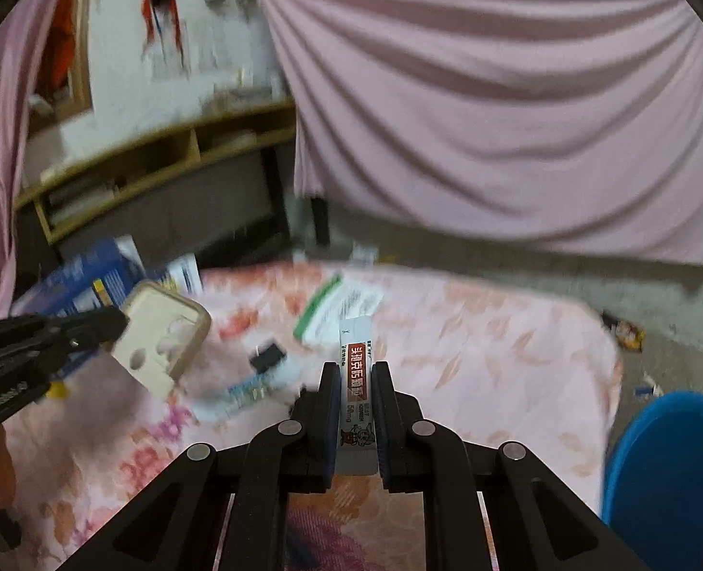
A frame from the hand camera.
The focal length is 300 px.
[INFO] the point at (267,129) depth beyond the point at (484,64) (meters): 0.42
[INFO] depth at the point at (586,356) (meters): 0.17
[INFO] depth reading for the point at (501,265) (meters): 1.03
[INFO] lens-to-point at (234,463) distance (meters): 0.06
